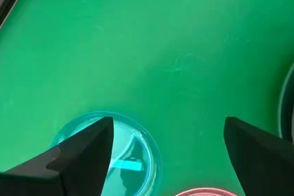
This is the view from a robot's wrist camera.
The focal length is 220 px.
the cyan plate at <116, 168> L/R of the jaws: Left.
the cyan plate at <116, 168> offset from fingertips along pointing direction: 16 centimeters.
